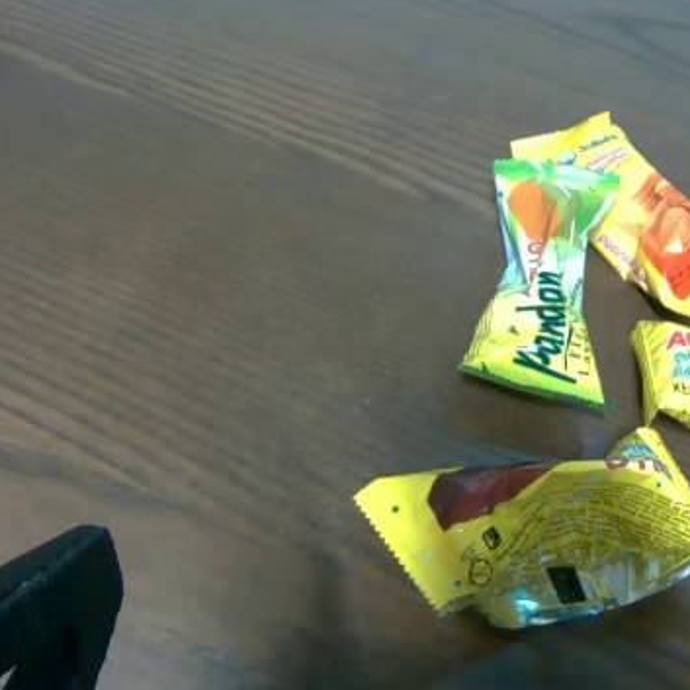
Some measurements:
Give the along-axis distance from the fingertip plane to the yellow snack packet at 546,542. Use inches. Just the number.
2.6
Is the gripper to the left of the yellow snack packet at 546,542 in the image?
yes
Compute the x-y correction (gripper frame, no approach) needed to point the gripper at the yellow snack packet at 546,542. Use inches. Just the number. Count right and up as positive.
(1.6, -2.4)
